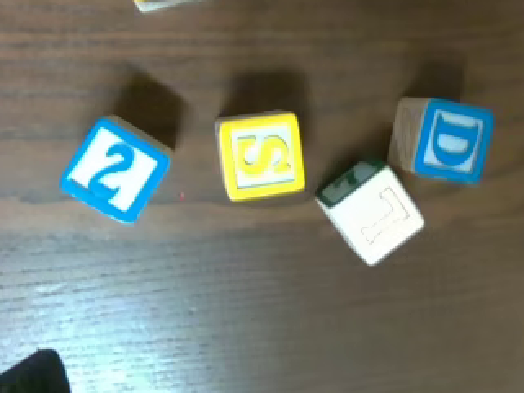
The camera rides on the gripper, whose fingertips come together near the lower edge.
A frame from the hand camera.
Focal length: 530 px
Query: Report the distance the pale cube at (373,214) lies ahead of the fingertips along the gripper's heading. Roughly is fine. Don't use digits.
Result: five inches
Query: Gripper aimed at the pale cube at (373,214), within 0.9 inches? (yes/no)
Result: no
